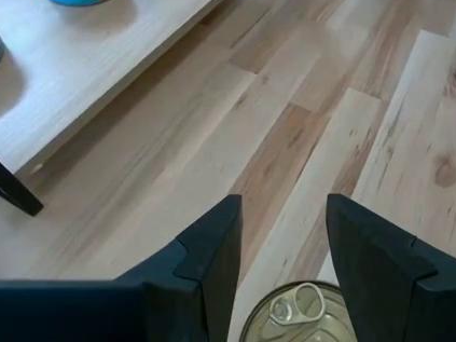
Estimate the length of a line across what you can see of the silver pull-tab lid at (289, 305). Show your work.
True size ≈ 3.2 cm
Opposite edges: (269, 309), (323, 300)
Apparent size = √((323 - 269)² + (309 - 300)²) = 55 px
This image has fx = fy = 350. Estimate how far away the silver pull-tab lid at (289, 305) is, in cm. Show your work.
Distance = focal length × true size / apparent size = 350 × 3.2 / 55 = 20.4 cm
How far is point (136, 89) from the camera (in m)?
0.343
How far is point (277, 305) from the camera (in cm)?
20.2
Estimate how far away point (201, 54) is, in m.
0.378
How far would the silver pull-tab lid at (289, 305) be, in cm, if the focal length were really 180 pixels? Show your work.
Distance = focal length × true size / apparent size = 180 × 3.2 / 55 = 10.5 cm
